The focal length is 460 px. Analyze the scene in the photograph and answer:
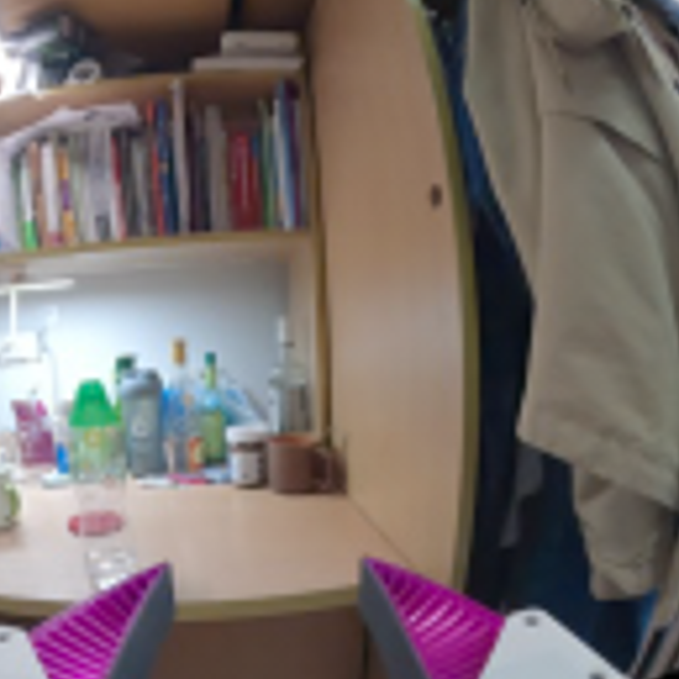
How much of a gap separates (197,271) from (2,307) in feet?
1.798

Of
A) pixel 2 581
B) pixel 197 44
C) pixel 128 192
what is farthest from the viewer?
pixel 197 44

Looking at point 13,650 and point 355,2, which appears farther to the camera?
point 355,2

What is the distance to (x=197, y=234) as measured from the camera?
0.791 metres

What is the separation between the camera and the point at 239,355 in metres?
1.166

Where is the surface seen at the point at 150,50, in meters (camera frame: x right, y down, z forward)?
(-0.403, -0.699, 0.857)

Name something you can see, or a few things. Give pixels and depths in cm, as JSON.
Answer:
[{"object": "desk", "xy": [202, 550], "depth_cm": 52.4}, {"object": "coat", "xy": [613, 197], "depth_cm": 27.8}]

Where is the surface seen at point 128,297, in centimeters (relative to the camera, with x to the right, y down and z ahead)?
(-53.1, -11.8, 109.1)

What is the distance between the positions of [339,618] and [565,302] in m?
0.562

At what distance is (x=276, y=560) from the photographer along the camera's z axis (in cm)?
50.7

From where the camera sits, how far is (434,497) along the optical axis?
1.478ft

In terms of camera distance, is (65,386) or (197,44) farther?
(65,386)

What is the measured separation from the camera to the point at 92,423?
1.321 feet

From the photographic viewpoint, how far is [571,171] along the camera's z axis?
0.294 m

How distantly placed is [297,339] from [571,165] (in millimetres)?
778

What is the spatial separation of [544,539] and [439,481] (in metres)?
0.132

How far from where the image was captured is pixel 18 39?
617 millimetres

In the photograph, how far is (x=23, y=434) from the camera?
83.7 centimetres
